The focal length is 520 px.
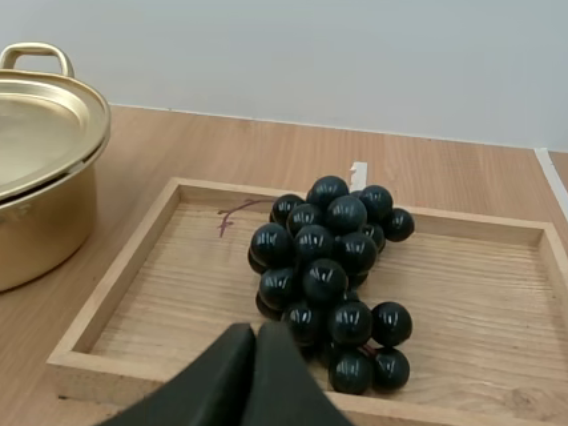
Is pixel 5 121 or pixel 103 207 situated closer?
pixel 5 121

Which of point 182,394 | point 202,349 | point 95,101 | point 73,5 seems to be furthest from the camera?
point 73,5

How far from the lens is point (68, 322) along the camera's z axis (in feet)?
0.95

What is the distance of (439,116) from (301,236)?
0.871ft

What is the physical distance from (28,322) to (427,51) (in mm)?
355

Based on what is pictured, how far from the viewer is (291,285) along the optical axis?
0.24 m

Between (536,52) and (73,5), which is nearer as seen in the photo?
(536,52)

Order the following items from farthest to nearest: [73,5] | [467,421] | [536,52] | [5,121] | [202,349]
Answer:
1. [73,5]
2. [536,52]
3. [5,121]
4. [202,349]
5. [467,421]

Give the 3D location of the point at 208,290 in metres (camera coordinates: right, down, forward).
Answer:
(-0.043, 0.044, 0.298)

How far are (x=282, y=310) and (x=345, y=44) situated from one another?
277mm

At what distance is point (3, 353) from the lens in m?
0.27

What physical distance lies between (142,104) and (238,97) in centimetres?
9.7

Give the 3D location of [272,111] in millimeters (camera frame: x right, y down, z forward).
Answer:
(-11, -96, 488)

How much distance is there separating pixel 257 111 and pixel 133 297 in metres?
0.25

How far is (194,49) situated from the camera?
0.47 meters

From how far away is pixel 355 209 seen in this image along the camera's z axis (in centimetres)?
26.4

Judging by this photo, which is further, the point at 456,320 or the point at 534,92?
the point at 534,92

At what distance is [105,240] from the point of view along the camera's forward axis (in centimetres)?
34.6

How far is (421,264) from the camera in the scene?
318mm

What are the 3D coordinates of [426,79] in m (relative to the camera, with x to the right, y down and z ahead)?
(0.125, -0.117, 0.443)

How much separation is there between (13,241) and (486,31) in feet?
1.22

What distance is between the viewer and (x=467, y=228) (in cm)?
33.5

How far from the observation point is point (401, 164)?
43.5cm
